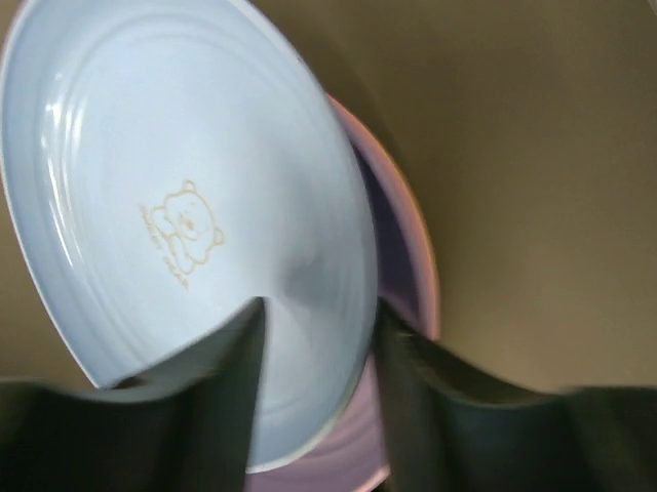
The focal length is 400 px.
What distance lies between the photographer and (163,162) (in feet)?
0.536

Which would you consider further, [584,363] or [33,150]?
[33,150]

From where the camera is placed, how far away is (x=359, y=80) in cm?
17.1

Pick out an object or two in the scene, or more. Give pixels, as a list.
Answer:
- lavender plate (395, 256)

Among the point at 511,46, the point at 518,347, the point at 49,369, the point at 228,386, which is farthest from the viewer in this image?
the point at 49,369

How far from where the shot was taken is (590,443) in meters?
0.034

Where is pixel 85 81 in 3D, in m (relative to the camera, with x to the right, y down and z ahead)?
(-0.100, -0.069, 0.164)

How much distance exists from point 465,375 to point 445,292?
98mm

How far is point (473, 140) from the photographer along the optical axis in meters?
0.156

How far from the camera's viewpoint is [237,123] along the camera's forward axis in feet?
0.458

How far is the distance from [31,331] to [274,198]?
1.041 feet

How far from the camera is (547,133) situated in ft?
0.474

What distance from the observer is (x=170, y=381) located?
0.241ft

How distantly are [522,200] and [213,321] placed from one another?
5.40 inches

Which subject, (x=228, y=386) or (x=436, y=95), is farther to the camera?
(x=436, y=95)

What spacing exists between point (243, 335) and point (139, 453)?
2.08 inches

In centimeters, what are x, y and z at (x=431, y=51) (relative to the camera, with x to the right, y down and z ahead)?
(4.0, -7.7, 15.6)

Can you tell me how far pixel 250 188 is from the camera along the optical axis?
14.7 cm
